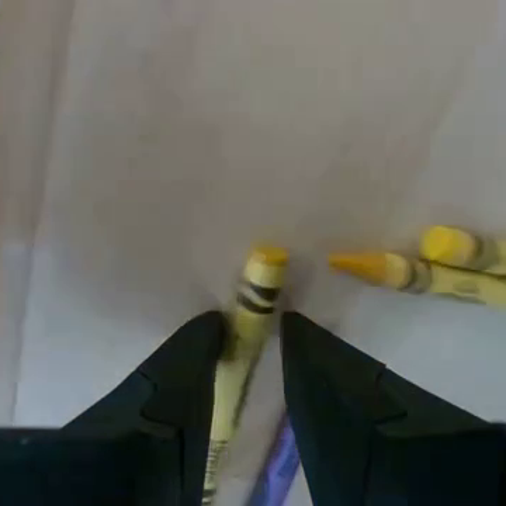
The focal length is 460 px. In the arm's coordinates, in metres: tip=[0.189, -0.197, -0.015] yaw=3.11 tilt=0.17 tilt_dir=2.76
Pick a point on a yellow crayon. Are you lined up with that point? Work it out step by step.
Yellow crayon: at (248, 308)
Where the gripper would land: (250, 337)
Gap right in the image: about -0.001 m
Gap up in the image: about 0.010 m
Image right, in the arm's axes = (cos(yaw), sin(yaw)) = (cos(3.11), sin(3.11)) = (-1.000, 0.032)
Image up, in the arm's axes = (-sin(yaw), cos(yaw)) = (-0.032, -1.000)
Move = gap right * image right + gap up * image up = -0.001 * (-1.000, 0.032) + 0.010 * (-0.032, -1.000) = (0.001, -0.010) m
New position = tip + move = (0.189, -0.197) + (0.001, -0.010) = (0.190, -0.207) m
Distance to move = sqrt(0.001^2 + (-0.010)^2) = 0.010 m
Lined up (within 0.02 m)? 0.010 < 0.02, so yes
